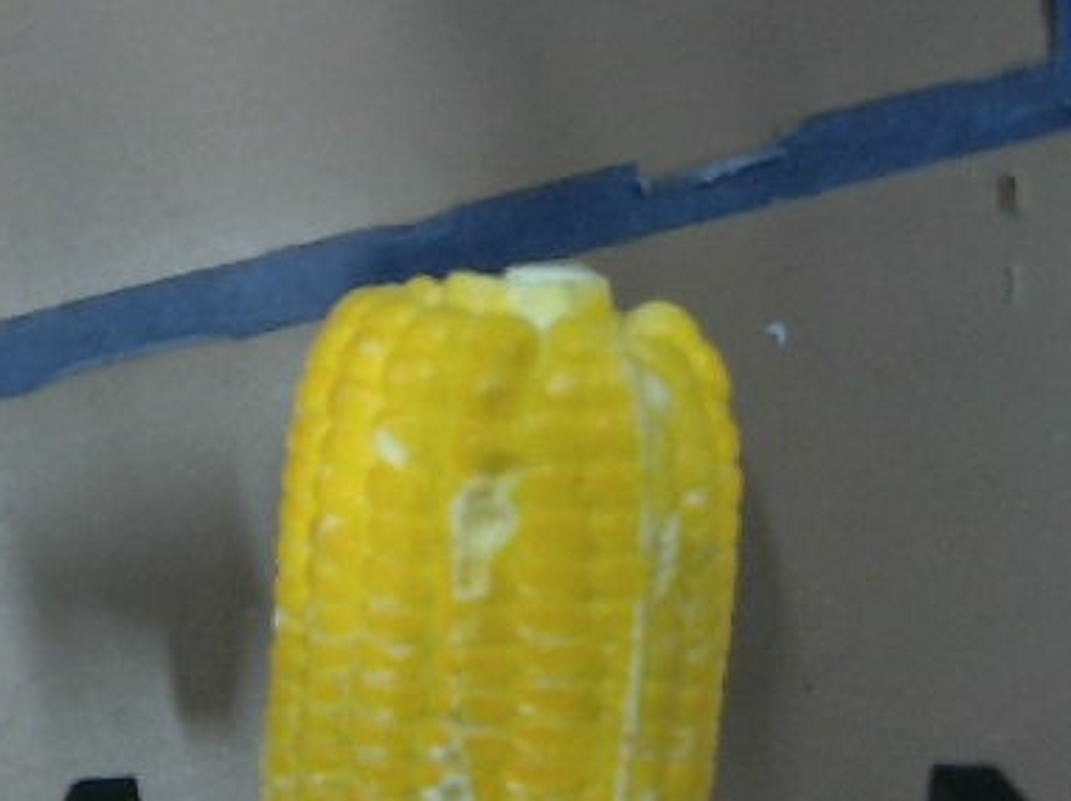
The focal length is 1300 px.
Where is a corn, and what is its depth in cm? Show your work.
Location: (513, 515)
Endpoints: (276, 626), (722, 658)
Size in pixels = √((722 − 276)² + (658 − 626)²) = 447 px
Real size ≈ 4.9 cm
Distance = focal length × real size ÷ size in pixels = 1300 × 4.9 ÷ 447 = 14.3 cm
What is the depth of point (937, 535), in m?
0.178
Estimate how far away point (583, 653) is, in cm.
13.4
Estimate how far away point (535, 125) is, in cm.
17.1
